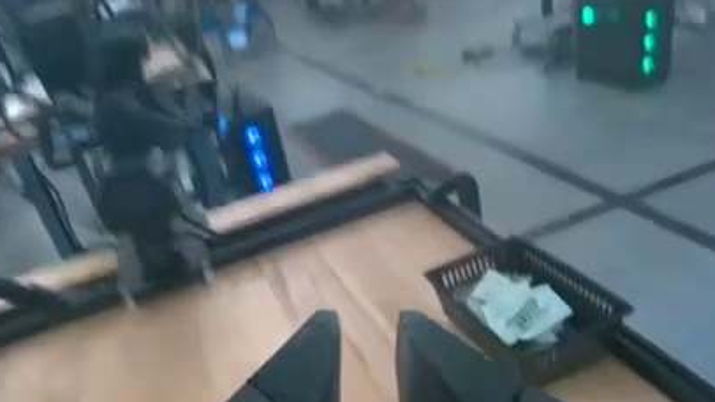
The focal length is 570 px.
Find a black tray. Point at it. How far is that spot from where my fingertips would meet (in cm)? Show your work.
Where the fingertips would meet: at (368, 347), depth ≈ 10.9 cm
Black tray: at (513, 256), depth ≈ 58.1 cm
Ahead = object depth - fingertip depth = 58.1 - 10.9 = 47.2 cm
Right of the fingertips ≈ 19.4 cm
Down from the fingertips ≈ -1.2 cm
Total distance = sqrt(ahead^2 + right^2 + down^2) = sqrt(47.2^2 + 19.4^2 + (-1.2)^2) = 51.0 cm
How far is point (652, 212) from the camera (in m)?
2.163
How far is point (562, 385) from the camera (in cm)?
47.4
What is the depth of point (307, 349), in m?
0.090
